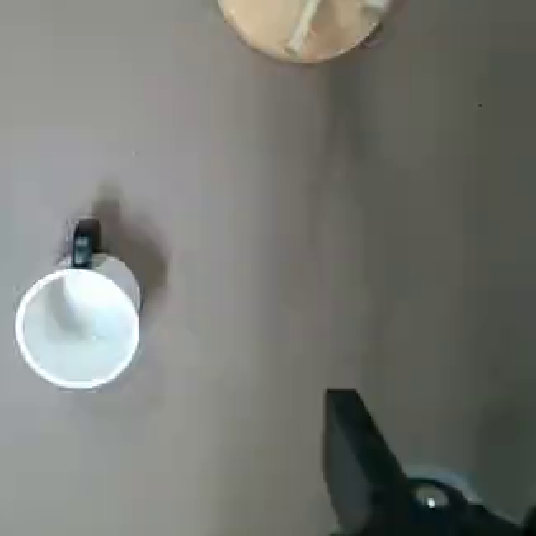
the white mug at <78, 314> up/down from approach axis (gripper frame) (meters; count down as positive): 0.116
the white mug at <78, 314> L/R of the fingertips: left
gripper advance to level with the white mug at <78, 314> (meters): 0.415
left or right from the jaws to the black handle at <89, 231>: left
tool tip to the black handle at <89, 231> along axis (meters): 0.368
